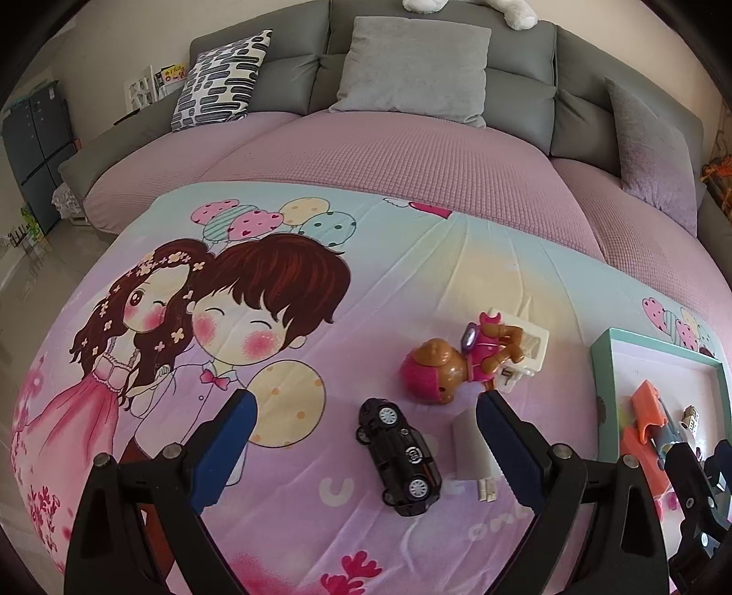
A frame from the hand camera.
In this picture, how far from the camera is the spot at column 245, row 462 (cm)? about 15.3cm
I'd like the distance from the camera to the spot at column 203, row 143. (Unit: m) about 0.567m
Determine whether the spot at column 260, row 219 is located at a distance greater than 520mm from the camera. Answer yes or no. no
